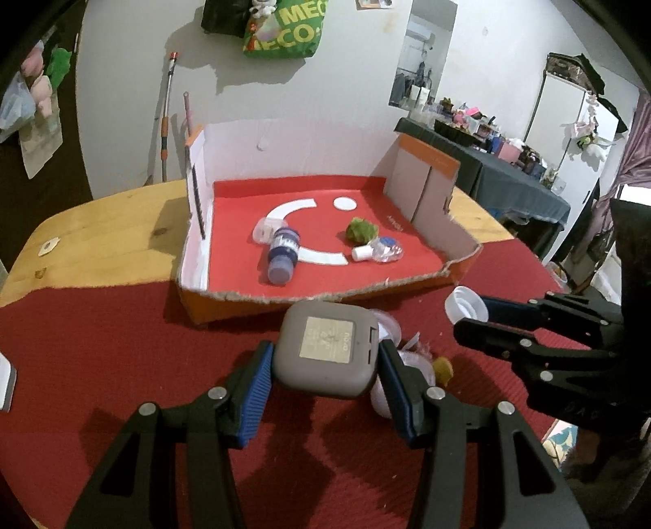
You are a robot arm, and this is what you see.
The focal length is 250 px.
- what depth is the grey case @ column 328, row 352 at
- Roughly 10.8 cm.
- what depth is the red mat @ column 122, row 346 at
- Roughly 15.1 cm.
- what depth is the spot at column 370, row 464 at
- Roughly 12.9 cm.
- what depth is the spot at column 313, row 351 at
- Roughly 10.7 cm.
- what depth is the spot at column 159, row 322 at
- Roughly 17.4 cm.
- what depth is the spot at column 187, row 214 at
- Roughly 28.9 cm.
